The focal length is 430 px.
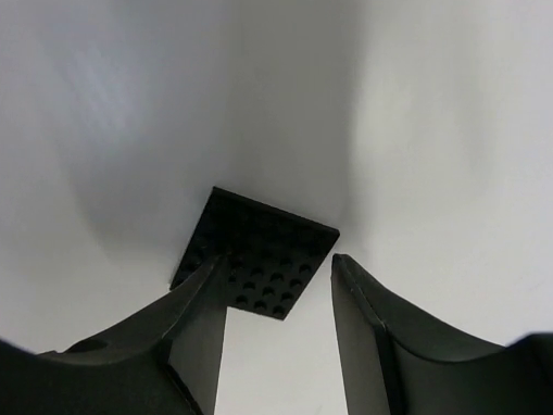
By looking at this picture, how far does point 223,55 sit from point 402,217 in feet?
0.266

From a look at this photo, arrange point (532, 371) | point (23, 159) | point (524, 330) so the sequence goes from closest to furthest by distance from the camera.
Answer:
point (532, 371)
point (23, 159)
point (524, 330)

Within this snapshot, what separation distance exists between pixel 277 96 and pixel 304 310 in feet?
0.293

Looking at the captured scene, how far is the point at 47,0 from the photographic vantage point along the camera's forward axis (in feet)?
0.344

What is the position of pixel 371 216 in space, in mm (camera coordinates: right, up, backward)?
(33, -3, -148)

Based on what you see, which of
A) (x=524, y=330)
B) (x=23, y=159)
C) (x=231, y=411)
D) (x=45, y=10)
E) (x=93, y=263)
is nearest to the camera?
(x=45, y=10)

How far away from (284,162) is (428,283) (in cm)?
8.0

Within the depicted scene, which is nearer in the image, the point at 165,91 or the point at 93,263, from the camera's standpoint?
the point at 165,91

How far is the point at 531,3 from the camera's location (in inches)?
4.36

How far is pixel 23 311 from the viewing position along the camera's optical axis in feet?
0.536

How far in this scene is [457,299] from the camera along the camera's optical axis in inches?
6.85

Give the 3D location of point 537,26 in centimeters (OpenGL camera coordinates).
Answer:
(7.2, 5.0, -11.4)

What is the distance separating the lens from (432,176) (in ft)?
0.459

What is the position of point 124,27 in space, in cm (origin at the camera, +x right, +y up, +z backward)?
(-3.9, 4.6, -10.9)

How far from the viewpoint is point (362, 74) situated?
120 millimetres

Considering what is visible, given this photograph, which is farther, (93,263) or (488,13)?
(93,263)

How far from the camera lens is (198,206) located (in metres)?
0.141

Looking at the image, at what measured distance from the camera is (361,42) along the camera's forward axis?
0.376 ft

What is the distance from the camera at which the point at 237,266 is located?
154 millimetres

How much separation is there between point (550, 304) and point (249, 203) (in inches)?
5.47

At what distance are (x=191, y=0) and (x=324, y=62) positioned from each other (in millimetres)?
38

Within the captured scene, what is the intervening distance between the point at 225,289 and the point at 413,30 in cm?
9.5

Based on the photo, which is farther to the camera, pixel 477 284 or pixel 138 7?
pixel 477 284
